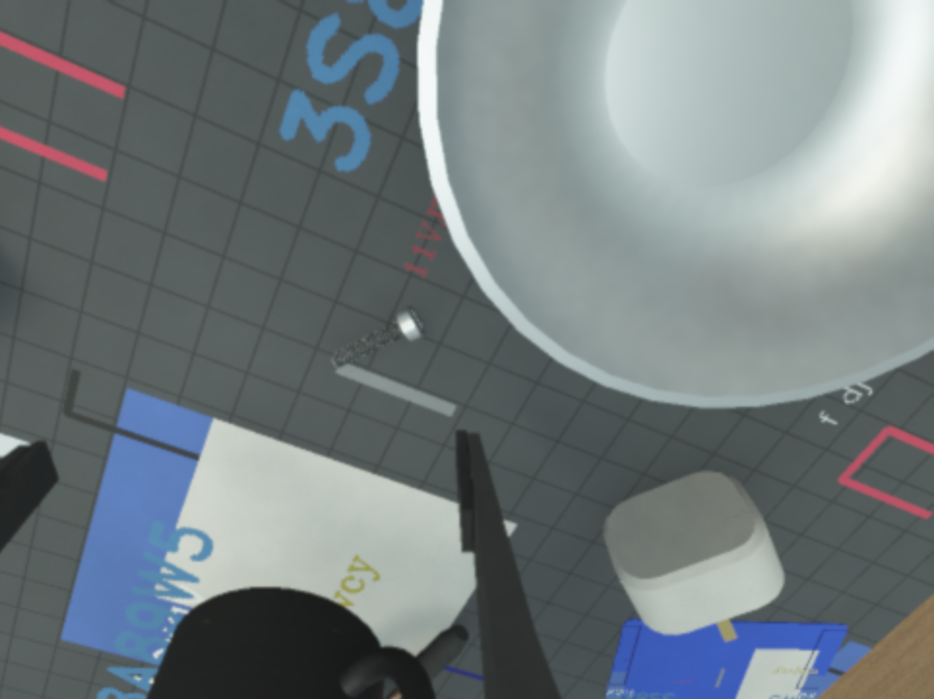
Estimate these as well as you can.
<question>Across and up/down, how far is the charger at (x=694, y=554) from where the TCP is pointing? [inches] Number only. Count right and down as positive.</question>
<answer>(+4.4, +2.2)</answer>
<question>Across and up/down, how far is the bowl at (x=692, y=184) from where the TCP is pointing? [inches] Number only. Positive means right and down.</question>
<answer>(+4.1, -1.7)</answer>
<question>Across and up/down, how far is the card from where the TCP is pointing? [inches] Number only. Count right and down as positive.</question>
<answer>(+6.0, +5.9)</answer>
<question>Across and up/down, how far is the plug at (x=438, y=655) from where the TCP is pointing? [inches] Number only. Count right and down as positive.</question>
<answer>(+1.5, +5.0)</answer>
<question>Across and up/down, how far is the spot at (x=925, y=82) from where the TCP is pointing? [inches] Number only. Positive means right and down.</question>
<answer>(+6.0, -2.6)</answer>
<question>Across and up/down, how far is the spot at (x=62, y=287) from where the TCP is pointing? [inches] Number only. Use signs: + is right and down.</question>
<answer>(-2.6, -0.5)</answer>
